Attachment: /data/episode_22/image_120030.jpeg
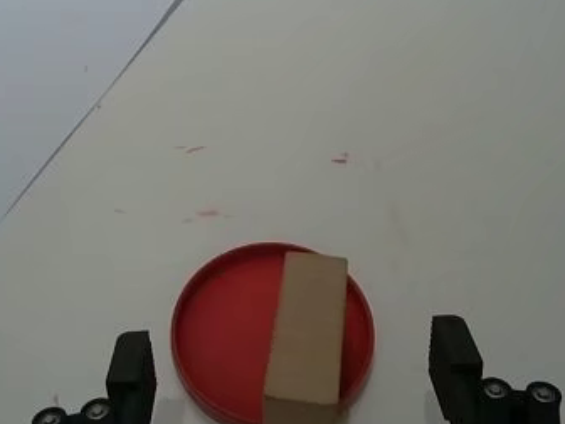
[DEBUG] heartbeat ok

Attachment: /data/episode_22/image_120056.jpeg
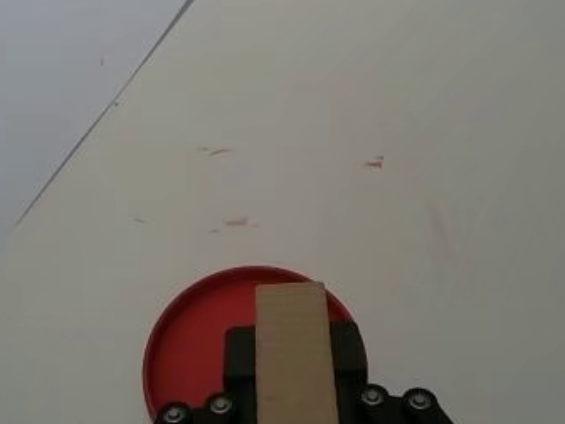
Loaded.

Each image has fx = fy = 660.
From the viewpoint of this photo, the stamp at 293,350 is 0.154 m away.
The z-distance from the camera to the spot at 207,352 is 0.200 m.
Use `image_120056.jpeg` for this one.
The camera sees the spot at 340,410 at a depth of 0.147 m.
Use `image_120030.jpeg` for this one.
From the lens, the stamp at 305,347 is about 0.181 m away.
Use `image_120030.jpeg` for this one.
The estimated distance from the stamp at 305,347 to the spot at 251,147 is 0.115 m.
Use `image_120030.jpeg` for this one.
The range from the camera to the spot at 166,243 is 0.243 m.
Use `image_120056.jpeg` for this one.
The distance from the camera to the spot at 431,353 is 0.207 m.
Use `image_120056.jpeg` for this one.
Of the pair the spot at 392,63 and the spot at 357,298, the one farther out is the spot at 392,63.
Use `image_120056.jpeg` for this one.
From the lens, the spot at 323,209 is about 0.239 m away.
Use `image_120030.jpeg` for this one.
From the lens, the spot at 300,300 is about 0.192 m away.
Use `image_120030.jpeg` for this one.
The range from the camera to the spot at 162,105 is 0.287 m.
